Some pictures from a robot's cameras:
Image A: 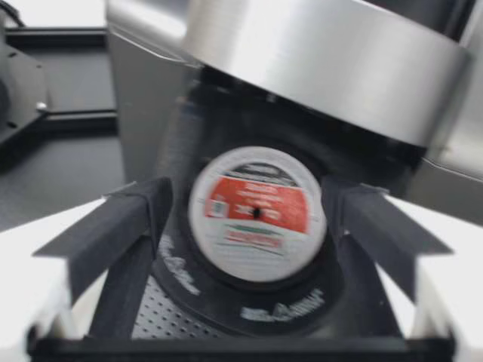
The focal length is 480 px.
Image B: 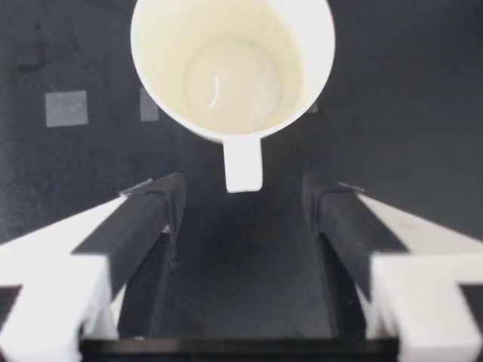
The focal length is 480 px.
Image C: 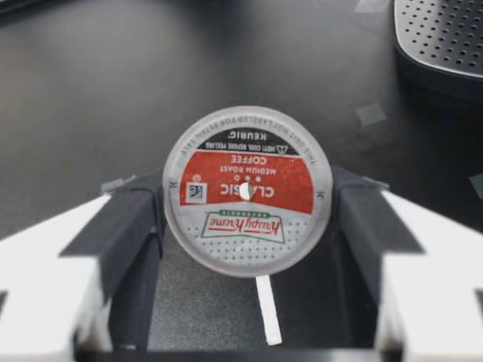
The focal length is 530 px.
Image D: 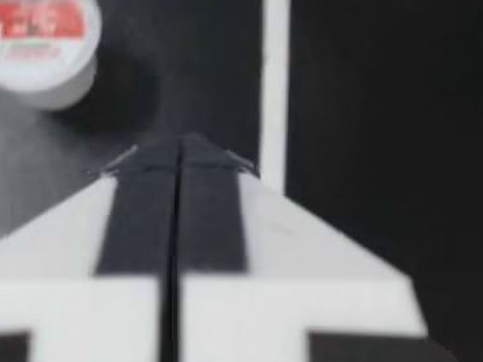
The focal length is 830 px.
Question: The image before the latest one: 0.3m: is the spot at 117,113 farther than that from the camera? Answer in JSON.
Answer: {"value": true}

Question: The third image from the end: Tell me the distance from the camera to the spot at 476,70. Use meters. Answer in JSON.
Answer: {"value_m": 0.277}

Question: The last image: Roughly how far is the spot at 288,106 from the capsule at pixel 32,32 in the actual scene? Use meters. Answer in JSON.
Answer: {"value_m": 0.106}

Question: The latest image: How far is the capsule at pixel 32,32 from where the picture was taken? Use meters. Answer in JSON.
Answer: {"value_m": 0.300}

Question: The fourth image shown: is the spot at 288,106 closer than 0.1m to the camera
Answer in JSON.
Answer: {"value": false}

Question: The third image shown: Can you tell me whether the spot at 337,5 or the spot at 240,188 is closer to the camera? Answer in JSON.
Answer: {"value": "spot at 240,188"}

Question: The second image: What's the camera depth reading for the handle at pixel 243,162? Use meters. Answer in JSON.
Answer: {"value_m": 0.198}

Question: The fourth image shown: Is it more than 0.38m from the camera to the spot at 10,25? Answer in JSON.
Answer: {"value": false}

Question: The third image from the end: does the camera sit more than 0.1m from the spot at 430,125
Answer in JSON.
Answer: {"value": true}

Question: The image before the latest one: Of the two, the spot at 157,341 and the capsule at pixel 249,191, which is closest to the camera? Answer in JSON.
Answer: {"value": "capsule at pixel 249,191"}

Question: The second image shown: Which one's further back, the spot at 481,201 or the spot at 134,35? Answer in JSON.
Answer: {"value": "spot at 481,201"}

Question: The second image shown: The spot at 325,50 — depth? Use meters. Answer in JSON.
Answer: {"value_m": 0.203}

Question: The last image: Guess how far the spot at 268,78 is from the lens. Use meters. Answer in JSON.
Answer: {"value_m": 0.341}

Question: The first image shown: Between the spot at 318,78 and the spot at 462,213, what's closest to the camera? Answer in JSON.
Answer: {"value": "spot at 318,78"}

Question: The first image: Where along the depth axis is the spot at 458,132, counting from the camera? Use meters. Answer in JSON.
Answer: {"value_m": 0.221}

